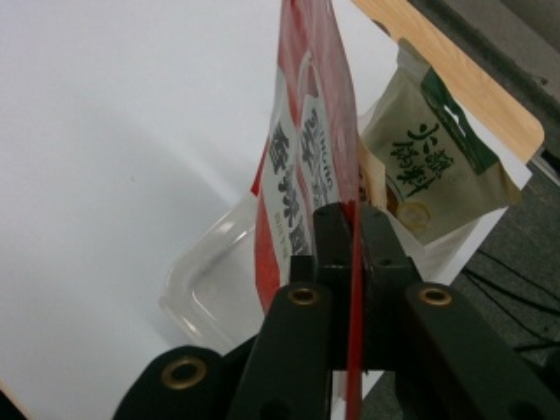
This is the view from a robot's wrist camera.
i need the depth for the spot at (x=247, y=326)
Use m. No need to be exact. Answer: 0.32 m
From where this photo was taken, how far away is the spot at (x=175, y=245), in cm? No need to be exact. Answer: 34 cm
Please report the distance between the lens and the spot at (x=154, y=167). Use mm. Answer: 355 mm
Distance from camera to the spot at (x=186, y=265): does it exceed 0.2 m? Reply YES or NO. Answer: YES
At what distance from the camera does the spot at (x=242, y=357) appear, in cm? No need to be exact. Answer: 7 cm
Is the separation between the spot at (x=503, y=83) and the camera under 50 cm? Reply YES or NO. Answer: NO
